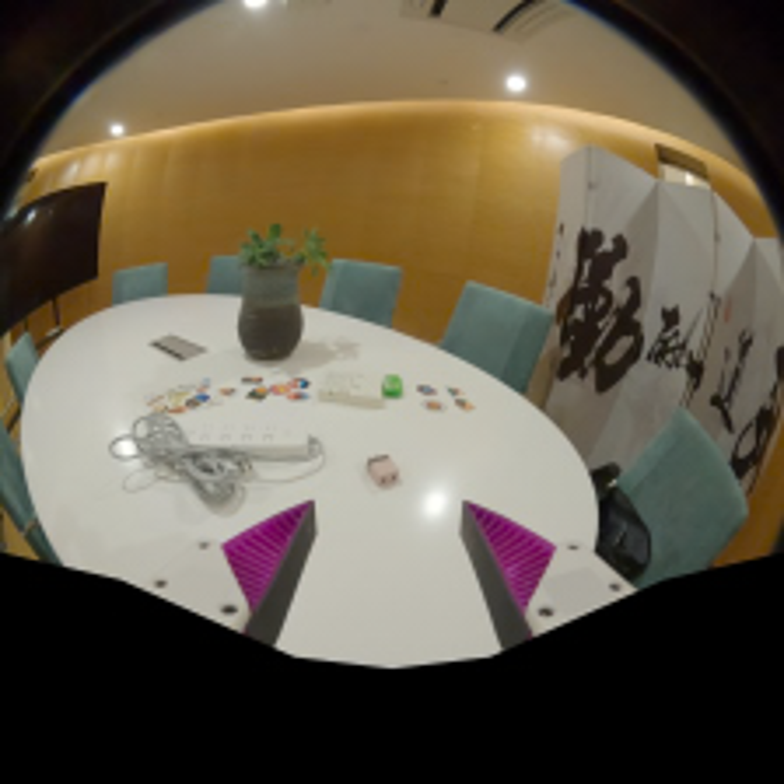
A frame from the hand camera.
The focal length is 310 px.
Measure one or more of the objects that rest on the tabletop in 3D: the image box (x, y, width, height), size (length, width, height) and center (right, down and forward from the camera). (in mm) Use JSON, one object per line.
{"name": "pink charger", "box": [368, 455, 31, 31], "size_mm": [46, 36, 23], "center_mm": [-18, 135, 502]}

